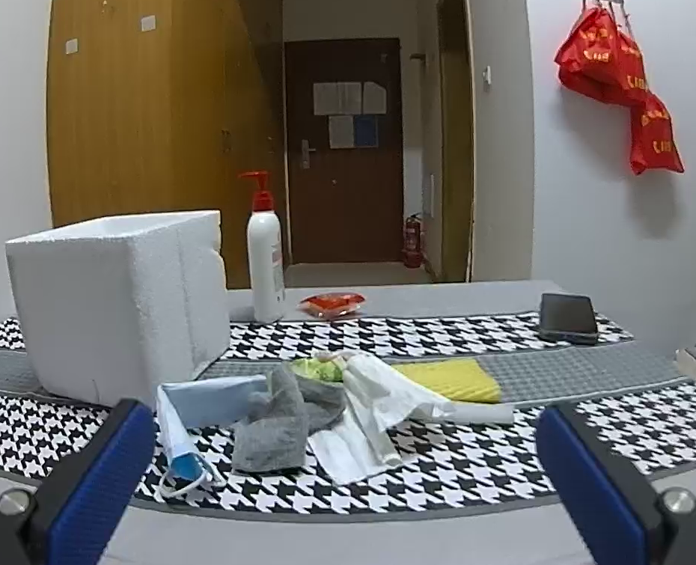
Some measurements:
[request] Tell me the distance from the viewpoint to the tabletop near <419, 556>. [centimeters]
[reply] Close to 22.5 centimeters.
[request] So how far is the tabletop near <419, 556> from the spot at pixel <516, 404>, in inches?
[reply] ~7.7 inches
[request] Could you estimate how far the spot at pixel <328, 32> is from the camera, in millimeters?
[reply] Around 3683 millimeters.
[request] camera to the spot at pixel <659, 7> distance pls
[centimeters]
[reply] 121.3 centimeters from the camera.
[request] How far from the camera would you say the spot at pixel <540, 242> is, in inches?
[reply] Roughly 57.9 inches from the viewpoint.
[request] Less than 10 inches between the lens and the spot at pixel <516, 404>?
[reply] No
